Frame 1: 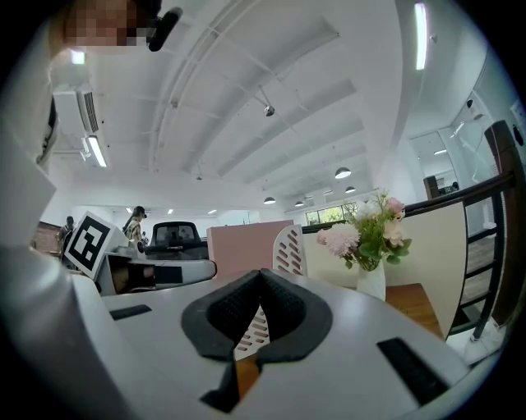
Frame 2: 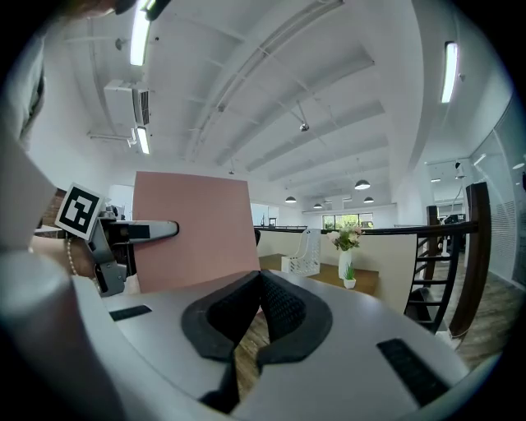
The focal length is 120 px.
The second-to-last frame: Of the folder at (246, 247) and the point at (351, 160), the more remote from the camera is the point at (351, 160).
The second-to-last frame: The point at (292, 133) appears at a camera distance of 3.09 m.
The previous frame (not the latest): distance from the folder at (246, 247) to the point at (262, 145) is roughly 3.70 m
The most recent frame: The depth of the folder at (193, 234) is 0.19 m.
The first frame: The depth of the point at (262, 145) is 3.41 m.
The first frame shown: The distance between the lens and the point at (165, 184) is 3.56 m.
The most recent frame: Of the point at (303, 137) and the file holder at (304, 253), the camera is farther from the point at (303, 137).
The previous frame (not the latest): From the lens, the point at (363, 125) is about 2.56 m away.
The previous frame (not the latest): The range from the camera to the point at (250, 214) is 5.81 m.
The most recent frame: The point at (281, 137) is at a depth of 3.32 m.
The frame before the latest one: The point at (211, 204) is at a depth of 4.44 m.
